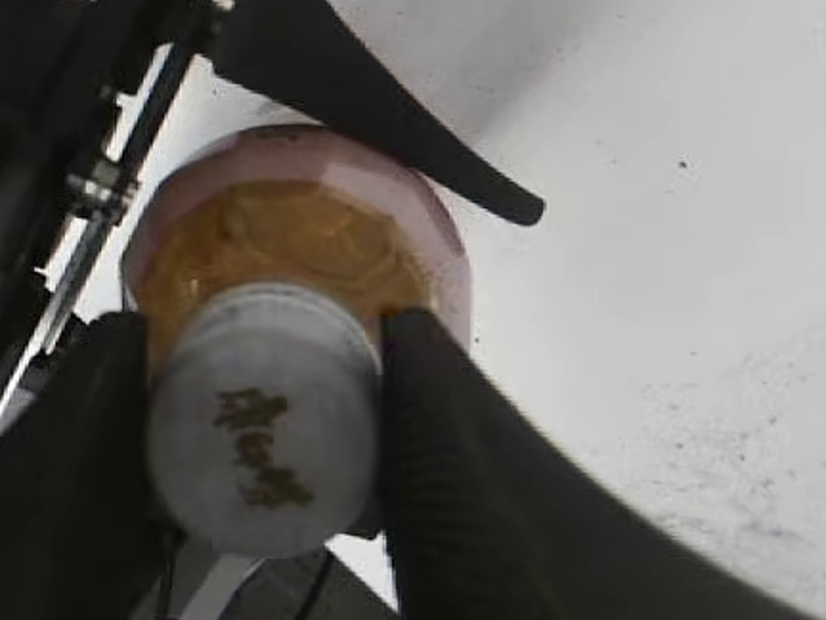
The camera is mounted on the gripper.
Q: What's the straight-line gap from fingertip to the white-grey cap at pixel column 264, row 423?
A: 0.014 m.
